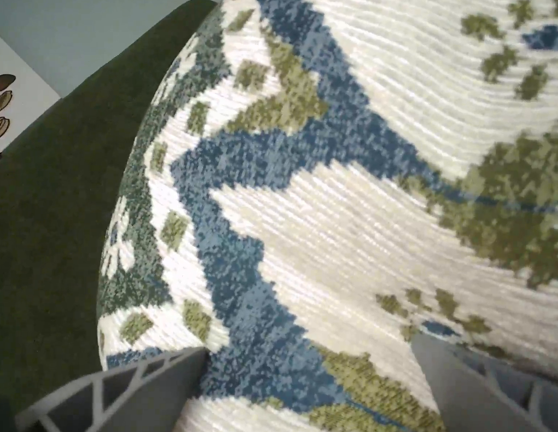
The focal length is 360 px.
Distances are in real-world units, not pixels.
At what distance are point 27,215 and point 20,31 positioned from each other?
0.689 metres

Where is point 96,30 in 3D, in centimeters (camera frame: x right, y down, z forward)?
(-49.6, -50.8, 95.1)

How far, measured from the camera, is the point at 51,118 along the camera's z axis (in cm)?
54.9

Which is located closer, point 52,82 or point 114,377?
point 114,377

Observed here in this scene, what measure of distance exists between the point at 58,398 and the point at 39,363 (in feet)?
1.380

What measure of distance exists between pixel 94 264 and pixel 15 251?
0.110 m

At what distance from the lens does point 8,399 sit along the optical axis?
14.34 inches

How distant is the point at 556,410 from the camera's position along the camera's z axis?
5.8 centimetres

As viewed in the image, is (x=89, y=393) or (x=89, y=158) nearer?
(x=89, y=393)

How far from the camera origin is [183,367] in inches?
3.83

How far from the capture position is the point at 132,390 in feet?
0.256

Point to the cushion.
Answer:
[411,131]

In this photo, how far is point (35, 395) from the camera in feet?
1.221

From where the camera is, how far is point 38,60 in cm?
86.2

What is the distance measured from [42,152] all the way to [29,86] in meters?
0.460

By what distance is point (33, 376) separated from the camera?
381 mm

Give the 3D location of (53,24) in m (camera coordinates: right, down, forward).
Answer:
(-0.596, -0.510, 0.891)
